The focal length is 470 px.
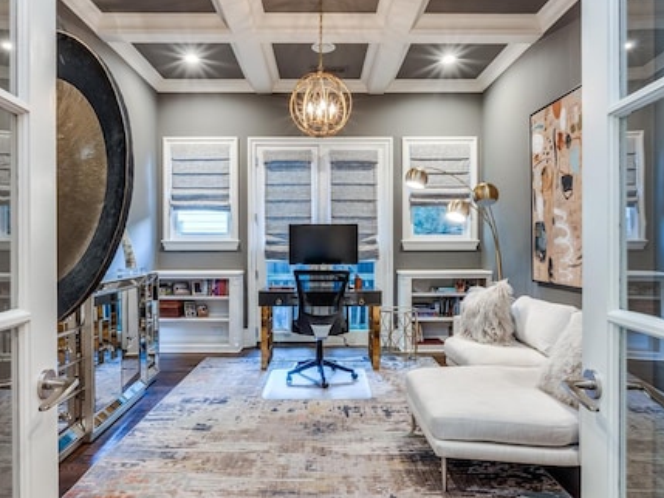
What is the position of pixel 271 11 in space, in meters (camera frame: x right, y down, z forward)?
(-0.48, -1.87, 3.67)

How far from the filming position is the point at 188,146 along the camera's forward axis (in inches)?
210

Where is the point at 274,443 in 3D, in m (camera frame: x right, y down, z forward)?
(-0.34, 1.16, 2.81)

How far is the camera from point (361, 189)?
17.7ft

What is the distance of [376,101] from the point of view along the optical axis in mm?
5367

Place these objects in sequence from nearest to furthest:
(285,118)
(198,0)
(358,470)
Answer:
1. (358,470)
2. (198,0)
3. (285,118)

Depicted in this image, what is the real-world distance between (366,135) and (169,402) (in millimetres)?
3473

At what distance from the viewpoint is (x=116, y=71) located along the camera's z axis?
4177 millimetres

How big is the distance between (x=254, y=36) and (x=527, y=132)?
2.48 m

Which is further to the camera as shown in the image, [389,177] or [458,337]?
[389,177]

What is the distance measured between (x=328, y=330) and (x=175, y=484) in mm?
1981

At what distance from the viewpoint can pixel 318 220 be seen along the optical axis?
537 centimetres

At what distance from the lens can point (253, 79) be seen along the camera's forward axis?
484 cm

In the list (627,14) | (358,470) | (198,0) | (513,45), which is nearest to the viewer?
(627,14)

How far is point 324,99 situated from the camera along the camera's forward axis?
12.0 ft

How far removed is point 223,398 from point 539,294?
107 inches

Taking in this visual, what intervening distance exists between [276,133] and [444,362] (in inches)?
122

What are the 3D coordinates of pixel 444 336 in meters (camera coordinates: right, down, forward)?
(1.30, 1.01, 5.45)

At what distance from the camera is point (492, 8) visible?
3.66 metres

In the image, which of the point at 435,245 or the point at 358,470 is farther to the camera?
the point at 435,245

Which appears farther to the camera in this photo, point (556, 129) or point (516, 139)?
point (516, 139)

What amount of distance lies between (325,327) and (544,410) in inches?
84.1

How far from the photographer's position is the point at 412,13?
3.43 metres
